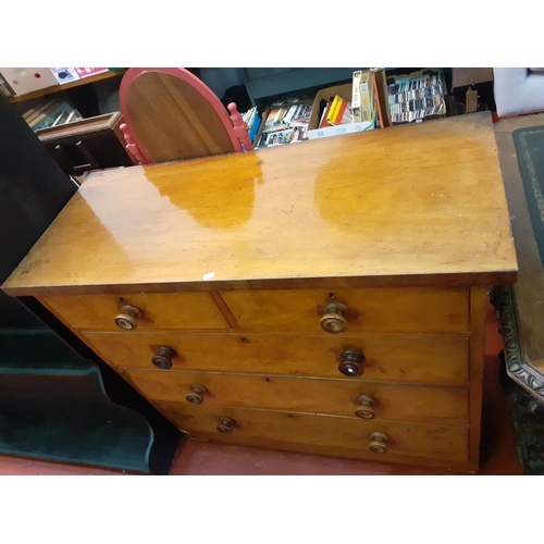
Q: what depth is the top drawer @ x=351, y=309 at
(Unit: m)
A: 1.523m
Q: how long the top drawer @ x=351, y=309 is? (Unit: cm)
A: 54.1cm
